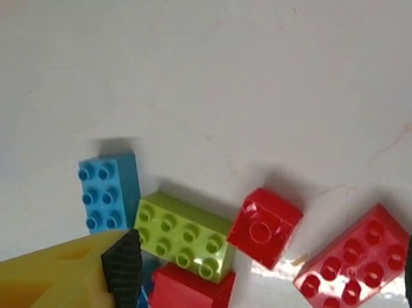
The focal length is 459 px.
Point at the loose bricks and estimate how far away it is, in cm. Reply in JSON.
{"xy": [351, 264], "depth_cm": 24.0}
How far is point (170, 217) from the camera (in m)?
0.278
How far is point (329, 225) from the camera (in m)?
0.262
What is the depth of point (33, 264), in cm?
7.4
